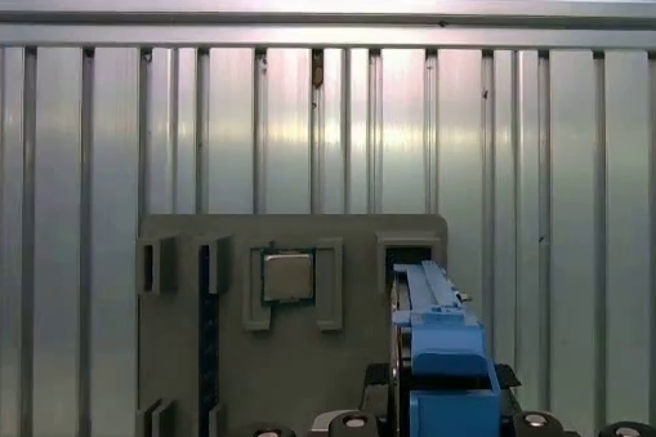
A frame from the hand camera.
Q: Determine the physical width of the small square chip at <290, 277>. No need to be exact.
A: roughly 3 centimeters
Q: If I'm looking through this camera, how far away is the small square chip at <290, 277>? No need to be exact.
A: roughly 34 centimeters
